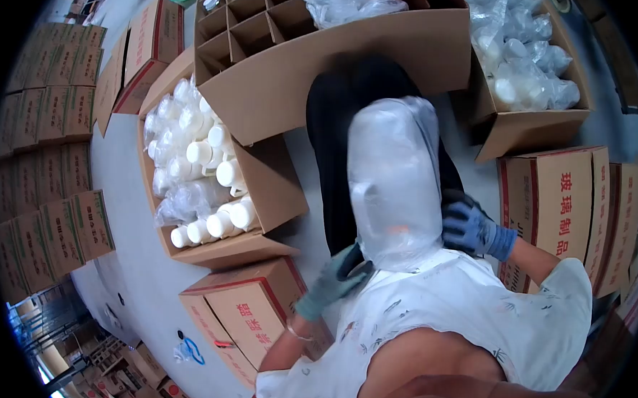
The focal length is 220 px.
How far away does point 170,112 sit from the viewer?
2.319 feet

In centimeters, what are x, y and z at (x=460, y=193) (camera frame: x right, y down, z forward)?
(24.3, -0.8, 32.4)

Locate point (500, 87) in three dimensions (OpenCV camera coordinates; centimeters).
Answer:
(48.9, -30.2, 38.3)

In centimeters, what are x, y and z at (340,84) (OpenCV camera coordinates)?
(3.9, -21.4, 37.1)

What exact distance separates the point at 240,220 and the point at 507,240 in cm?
69.0

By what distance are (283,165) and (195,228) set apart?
409 mm

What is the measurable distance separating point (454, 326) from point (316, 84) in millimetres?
422

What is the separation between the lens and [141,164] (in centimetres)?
81.2

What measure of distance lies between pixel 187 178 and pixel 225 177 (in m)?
0.30

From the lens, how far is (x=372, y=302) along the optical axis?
281 mm

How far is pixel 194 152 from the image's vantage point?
0.66m

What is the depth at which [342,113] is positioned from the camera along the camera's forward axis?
1.267 ft

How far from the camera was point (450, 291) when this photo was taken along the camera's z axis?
8.53 inches

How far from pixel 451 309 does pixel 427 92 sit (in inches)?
18.06

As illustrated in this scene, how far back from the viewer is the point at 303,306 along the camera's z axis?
347mm

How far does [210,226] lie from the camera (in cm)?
69.2

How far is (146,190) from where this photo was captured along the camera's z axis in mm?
826

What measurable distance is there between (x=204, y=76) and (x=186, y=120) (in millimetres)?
263
